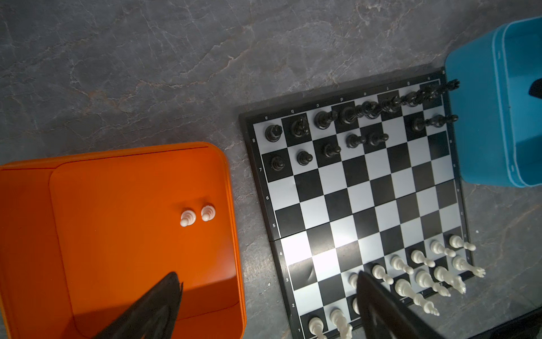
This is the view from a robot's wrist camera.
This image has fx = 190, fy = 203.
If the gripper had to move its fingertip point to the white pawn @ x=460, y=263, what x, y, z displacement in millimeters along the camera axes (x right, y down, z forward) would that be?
(262, 65, 164)
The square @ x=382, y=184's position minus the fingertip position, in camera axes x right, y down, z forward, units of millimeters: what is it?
(146, -36, 148)
